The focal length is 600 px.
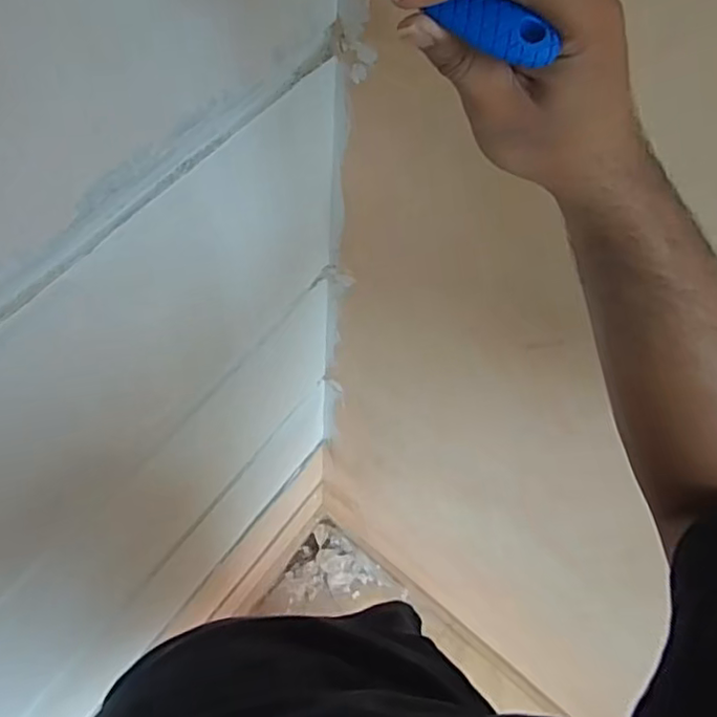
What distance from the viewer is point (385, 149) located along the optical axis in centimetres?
52.9

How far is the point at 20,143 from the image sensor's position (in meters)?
0.28

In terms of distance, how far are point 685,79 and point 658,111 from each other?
2.4 centimetres

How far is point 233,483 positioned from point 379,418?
26.4 cm

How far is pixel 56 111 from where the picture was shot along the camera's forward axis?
28.9cm

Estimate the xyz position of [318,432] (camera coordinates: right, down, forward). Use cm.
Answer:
(-9.0, 14.7, 125.8)

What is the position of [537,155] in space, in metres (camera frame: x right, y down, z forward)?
(0.080, -0.093, 0.276)

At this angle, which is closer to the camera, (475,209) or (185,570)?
(475,209)

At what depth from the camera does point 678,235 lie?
297 millimetres

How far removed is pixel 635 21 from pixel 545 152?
151 mm

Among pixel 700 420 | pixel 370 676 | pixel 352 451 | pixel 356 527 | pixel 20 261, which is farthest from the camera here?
pixel 356 527

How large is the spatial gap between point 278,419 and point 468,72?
0.80 meters

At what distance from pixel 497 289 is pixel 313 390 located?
0.54 m

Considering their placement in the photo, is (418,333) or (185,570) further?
(185,570)

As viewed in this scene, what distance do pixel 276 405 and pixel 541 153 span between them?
72.9 centimetres

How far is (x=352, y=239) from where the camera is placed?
0.66 meters

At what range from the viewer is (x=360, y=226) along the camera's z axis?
64.0cm

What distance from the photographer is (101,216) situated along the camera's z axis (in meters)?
0.35

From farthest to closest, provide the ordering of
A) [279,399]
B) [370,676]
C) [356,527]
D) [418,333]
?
1. [356,527]
2. [279,399]
3. [418,333]
4. [370,676]

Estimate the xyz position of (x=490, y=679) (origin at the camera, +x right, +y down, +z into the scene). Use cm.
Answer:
(33.7, 86.0, 184.5)

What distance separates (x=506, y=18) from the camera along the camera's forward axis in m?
0.23

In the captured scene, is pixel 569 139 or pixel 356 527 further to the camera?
pixel 356 527

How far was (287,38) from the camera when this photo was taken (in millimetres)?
398
